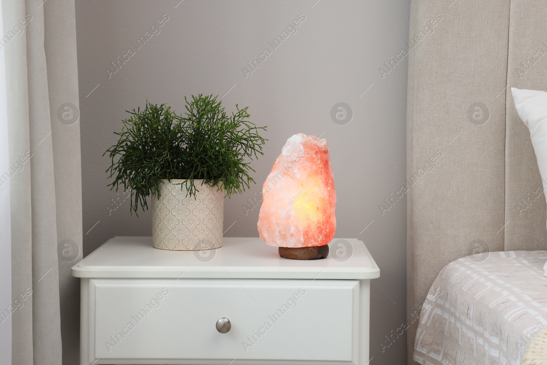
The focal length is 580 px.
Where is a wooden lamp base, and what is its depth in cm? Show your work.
Position in the image: (305, 252)
Edge pixels: (279, 253), (328, 251)
Apparent size = sqrt((328 - 279)^2 + (253 - 251)^2) = 49 px
Physical size ≈ 8.3 cm
Distance from the camera = focal length * physical size / apparent size = 580 * 8.3 / 49 = 98.2 cm
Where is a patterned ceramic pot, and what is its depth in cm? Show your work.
Position in the image: (187, 217)
Edge pixels: (152, 220), (223, 214)
Apparent size = sqrt((223 - 152)^2 + (220 - 214)^2) = 71 px
Physical size ≈ 12.4 cm
Distance from the camera = focal length * physical size / apparent size = 580 * 12.4 / 71 = 101.3 cm
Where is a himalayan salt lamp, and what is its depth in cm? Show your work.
Position in the image: (299, 199)
Edge pixels: (295, 259), (305, 135)
Apparent size = sqrt((305 - 295)^2 + (259 - 135)^2) = 124 px
Physical size ≈ 20.7 cm
Distance from the camera = focal length * physical size / apparent size = 580 * 20.7 / 124 = 96.8 cm
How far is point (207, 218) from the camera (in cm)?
102.6
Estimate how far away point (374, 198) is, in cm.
127.0
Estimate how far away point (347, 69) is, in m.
1.257
